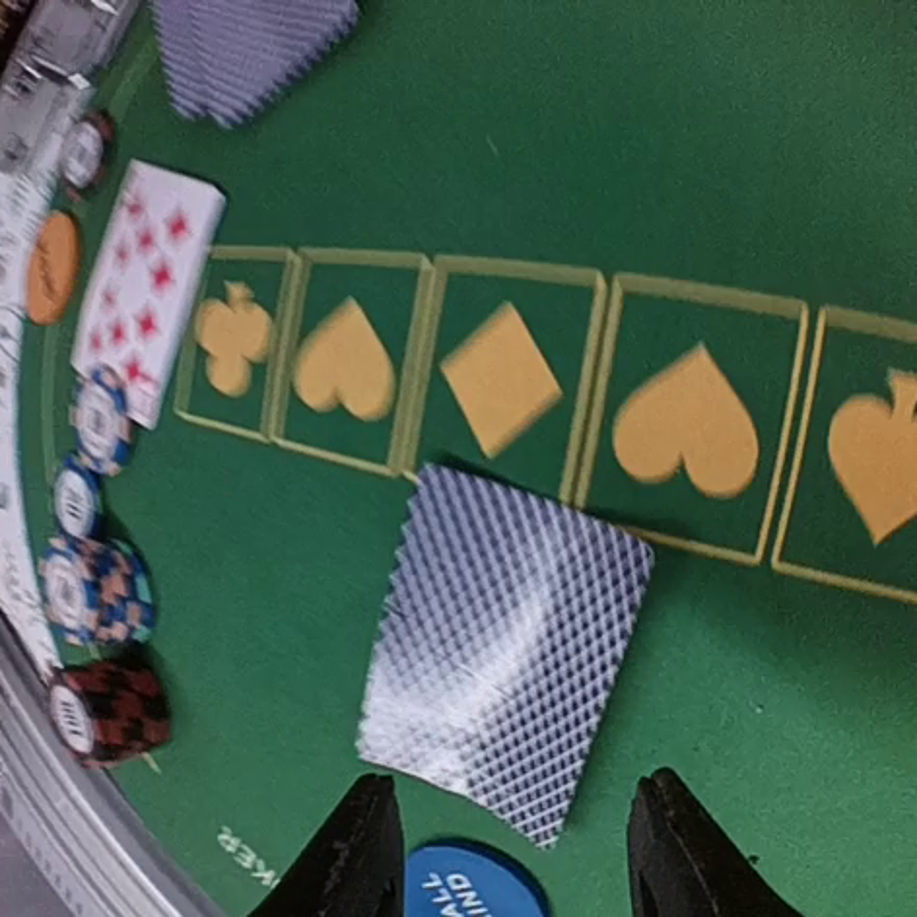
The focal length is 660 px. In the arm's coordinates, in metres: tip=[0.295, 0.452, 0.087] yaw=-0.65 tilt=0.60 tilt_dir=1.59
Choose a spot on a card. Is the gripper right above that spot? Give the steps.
Card: pixel (164, 222)
Spot straight below the gripper: (602, 702)
Gap right in the picture: about -0.148 m
Gap up in the picture: about 0.142 m
Picture right, in the arm's axes = (cos(yaw), sin(yaw)) = (cos(-0.65), sin(-0.65)) = (0.796, -0.605)
Picture up, in the arm's axes = (-sin(yaw), cos(yaw)) = (0.605, 0.796)
Move = gap right * picture right + gap up * picture up = -0.148 * (0.796, -0.605) + 0.142 * (0.605, 0.796) = (-0.032, 0.203) m
Goal = tip + move = (0.295, 0.452) + (-0.032, 0.203) = (0.263, 0.655) m
Length of the move = sqrt((-0.032)^2 + 0.203^2) = 0.206 m
Lined up (within 0.02 m)? 0.206 >= 0.02, so no
